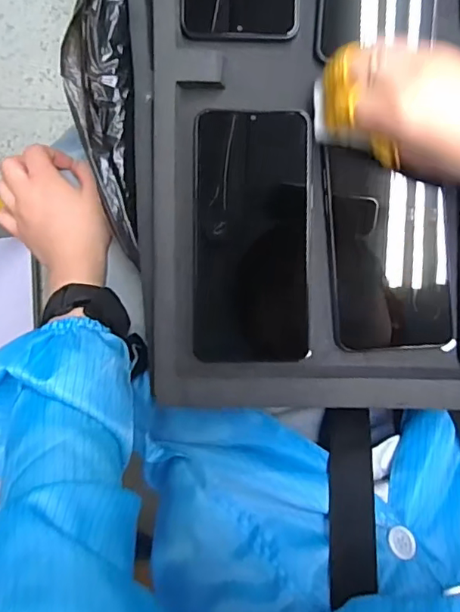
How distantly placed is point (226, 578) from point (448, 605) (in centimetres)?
19.2

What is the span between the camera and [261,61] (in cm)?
32.5

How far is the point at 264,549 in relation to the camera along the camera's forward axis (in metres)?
0.407

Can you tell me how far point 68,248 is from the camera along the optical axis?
0.437 meters

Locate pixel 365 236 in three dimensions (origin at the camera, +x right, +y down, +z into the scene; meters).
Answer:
(0.181, -0.096, 0.668)

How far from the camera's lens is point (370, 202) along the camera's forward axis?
0.663 meters

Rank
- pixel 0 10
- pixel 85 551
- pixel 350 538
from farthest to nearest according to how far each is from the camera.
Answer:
pixel 0 10, pixel 350 538, pixel 85 551

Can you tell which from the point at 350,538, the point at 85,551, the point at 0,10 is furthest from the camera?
the point at 0,10

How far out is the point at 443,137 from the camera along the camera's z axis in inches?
9.24

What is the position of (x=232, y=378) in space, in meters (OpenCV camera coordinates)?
(0.004, 0.041, 0.339)

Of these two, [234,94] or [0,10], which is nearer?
[234,94]

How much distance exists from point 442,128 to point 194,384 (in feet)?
0.690

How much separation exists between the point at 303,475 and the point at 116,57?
13.51 inches

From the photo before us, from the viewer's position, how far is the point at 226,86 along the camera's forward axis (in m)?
0.330

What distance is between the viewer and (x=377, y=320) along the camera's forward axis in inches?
27.17

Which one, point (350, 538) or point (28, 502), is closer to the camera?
point (28, 502)

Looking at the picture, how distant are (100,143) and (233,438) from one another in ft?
0.825

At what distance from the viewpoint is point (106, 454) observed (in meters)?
0.356

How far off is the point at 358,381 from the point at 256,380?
0.064 meters

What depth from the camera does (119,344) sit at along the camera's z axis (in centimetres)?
39.0

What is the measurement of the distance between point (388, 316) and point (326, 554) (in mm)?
376

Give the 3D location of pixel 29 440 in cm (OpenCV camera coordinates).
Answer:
(-11.6, 7.5, 34.4)
